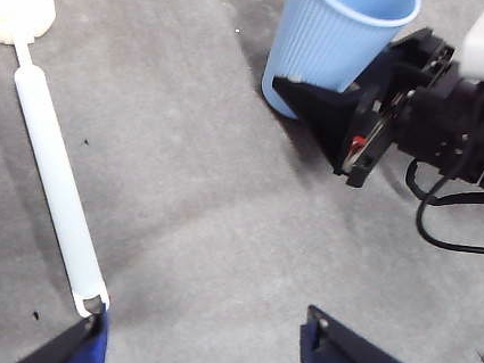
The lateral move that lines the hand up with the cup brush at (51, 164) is 9.6 cm to the left.
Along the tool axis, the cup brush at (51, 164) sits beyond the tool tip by 20.3 cm.
